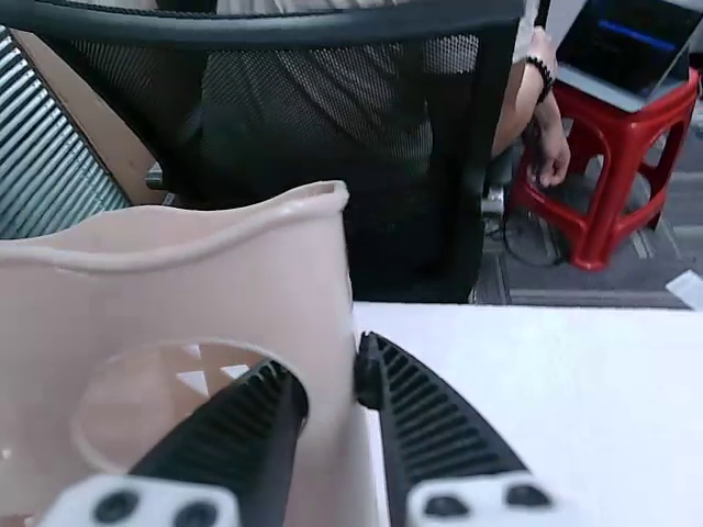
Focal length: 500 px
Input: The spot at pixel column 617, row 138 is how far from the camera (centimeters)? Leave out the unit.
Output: 96.1
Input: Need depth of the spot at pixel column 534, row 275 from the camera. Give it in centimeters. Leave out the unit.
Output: 125.2
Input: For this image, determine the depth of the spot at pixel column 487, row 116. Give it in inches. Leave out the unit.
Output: 17.5
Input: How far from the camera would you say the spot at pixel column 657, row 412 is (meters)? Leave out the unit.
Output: 0.328
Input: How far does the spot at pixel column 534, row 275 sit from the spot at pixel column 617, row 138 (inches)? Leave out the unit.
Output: 15.8
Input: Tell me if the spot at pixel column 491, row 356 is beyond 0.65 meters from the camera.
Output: no
